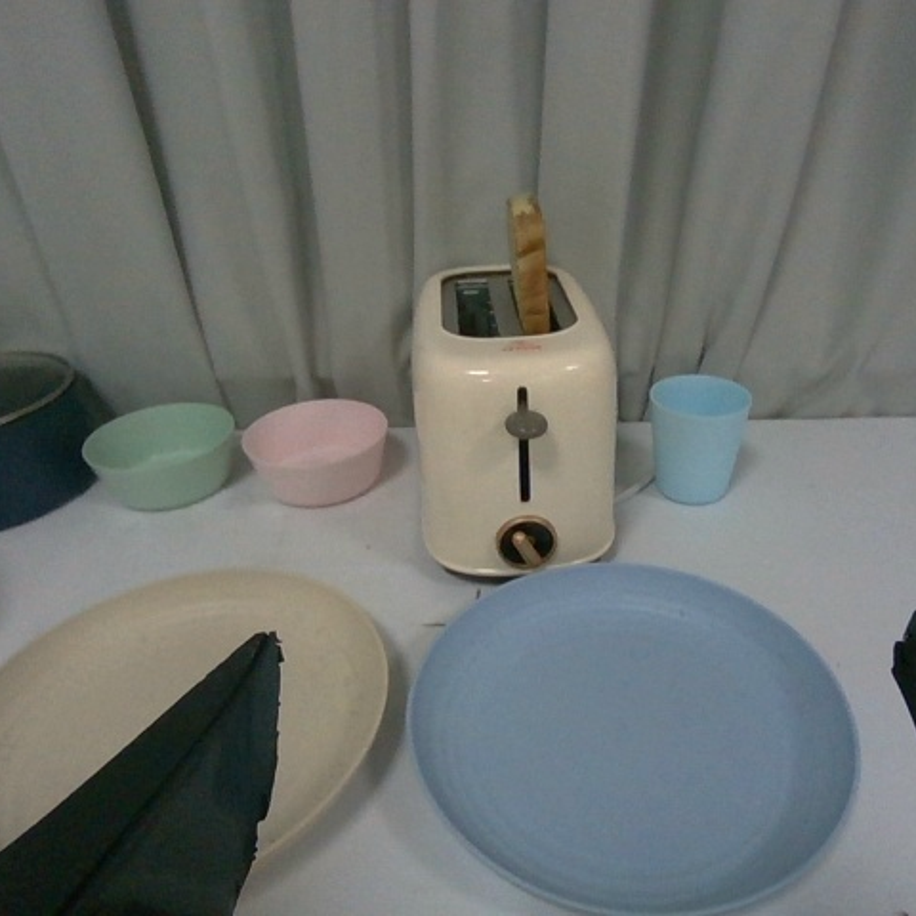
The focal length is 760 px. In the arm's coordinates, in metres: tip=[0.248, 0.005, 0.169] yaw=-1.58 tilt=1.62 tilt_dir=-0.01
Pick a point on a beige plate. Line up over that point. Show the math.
Beige plate: pixel (90, 686)
Where the gripper would land: below the image
Error right in the image: about -0.248 m
Error up in the image: about 0.244 m
Image right, in the arm's axes = (cos(yaw), sin(yaw)) = (cos(-1.58), sin(-1.58)) = (-0.009, -1.000)
Image up, in the arm's axes = (-sin(yaw), cos(yaw)) = (1.000, -0.009)
Move = error right * image right + error up * image up = -0.248 * (-0.009, -1.000) + 0.244 * (1.000, -0.009) = (0.246, 0.246) m
Target = tip + move = (0.248, 0.005) + (0.246, 0.246) = (0.494, 0.251) m
Distance to move = sqrt(0.246^2 + 0.246^2) = 0.348 m
Lined up to begin with (within 0.02 m)? 0.348 >= 0.02, so no
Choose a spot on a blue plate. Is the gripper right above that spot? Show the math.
Blue plate: pixel (634, 739)
Where the gripper would land: below the image
Error right in the image: about 0.055 m
Error up in the image: about 0.208 m
Image right, in the arm's axes = (cos(yaw), sin(yaw)) = (cos(-1.58), sin(-1.58)) = (-0.009, -1.000)
Image up, in the arm's axes = (-sin(yaw), cos(yaw)) = (1.000, -0.009)
Move = error right * image right + error up * image up = 0.055 * (-0.009, -1.000) + 0.208 * (1.000, -0.009) = (0.208, -0.057) m
Target = tip + move = (0.248, 0.005) + (0.208, -0.057) = (0.456, -0.052) m
Distance to move = sqrt(0.208^2 + (-0.057)^2) = 0.216 m
Lined up (within 0.02 m)? 0.216 >= 0.02, so no
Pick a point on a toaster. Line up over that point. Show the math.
Toaster: pixel (516, 409)
Where the gripper would land: below the image
Error right in the image: about -0.001 m
Error up in the image: about 0.339 m
Image right, in the arm's axes = (cos(yaw), sin(yaw)) = (cos(-1.58), sin(-1.58)) = (-0.009, -1.000)
Image up, in the arm's axes = (-sin(yaw), cos(yaw)) = (1.000, -0.009)
Move = error right * image right + error up * image up = -0.001 * (-0.009, -1.000) + 0.339 * (1.000, -0.009) = (0.339, -0.002) m
Target = tip + move = (0.248, 0.005) + (0.339, -0.002) = (0.587, 0.003) m
Distance to move = sqrt(0.339^2 + (-0.002)^2) = 0.339 m
Lined up to begin with (within 0.02 m)? 0.339 >= 0.02, so no
